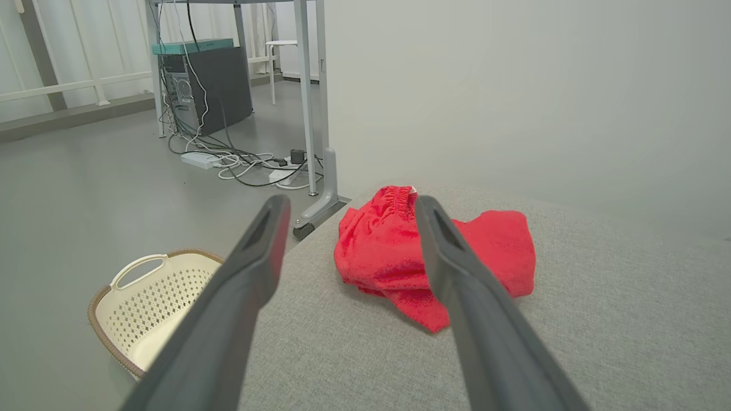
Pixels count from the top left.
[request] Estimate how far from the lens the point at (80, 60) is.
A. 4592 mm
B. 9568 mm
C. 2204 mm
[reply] C
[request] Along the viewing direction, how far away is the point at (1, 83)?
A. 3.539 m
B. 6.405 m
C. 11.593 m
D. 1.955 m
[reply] D
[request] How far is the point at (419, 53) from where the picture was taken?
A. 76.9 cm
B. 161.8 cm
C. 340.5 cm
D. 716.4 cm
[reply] A
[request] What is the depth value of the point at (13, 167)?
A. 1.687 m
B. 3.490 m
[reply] A
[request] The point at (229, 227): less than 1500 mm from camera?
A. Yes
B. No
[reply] A
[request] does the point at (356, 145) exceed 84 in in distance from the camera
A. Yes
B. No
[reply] B
